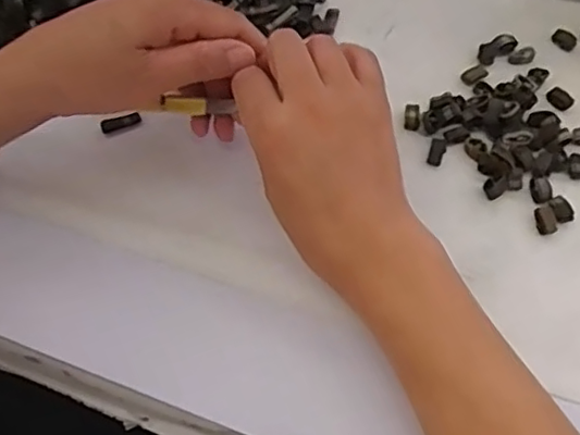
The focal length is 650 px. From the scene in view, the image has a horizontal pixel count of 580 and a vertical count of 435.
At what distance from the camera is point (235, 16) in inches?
15.36

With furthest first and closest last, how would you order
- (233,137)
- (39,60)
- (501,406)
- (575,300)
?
(233,137), (575,300), (39,60), (501,406)

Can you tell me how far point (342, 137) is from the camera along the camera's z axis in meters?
0.35

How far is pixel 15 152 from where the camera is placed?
1.489ft

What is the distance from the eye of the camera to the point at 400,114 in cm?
47.1

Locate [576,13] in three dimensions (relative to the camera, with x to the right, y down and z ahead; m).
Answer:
(0.219, -0.156, 0.506)

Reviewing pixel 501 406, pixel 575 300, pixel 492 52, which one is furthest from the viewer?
pixel 492 52

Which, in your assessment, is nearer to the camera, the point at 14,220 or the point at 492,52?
the point at 14,220

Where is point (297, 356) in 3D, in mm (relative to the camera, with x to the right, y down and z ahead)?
(4, 82, 385)

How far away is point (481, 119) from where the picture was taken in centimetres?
45.7

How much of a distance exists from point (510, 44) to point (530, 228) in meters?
0.15

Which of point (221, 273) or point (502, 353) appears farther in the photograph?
point (221, 273)

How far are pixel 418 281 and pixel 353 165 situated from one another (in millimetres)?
70

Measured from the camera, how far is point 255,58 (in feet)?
1.32

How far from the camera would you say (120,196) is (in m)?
0.45

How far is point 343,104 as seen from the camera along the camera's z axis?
35.9 cm

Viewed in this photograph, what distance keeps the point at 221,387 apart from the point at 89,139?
0.20 metres

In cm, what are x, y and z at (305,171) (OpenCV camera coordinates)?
(0.8, -2.5, 35.1)

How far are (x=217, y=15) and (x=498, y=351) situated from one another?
24.3cm

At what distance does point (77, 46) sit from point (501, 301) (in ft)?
0.95

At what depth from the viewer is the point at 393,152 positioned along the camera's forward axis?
0.36m

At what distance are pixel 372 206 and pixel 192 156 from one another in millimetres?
156

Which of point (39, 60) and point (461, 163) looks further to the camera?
point (461, 163)
